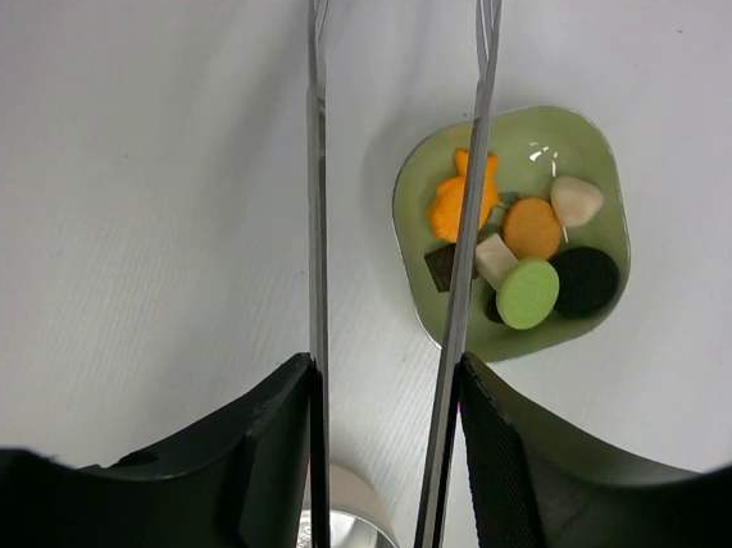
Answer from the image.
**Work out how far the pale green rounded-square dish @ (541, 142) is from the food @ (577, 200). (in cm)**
around 4.3 cm

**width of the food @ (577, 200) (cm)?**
around 3.1 cm

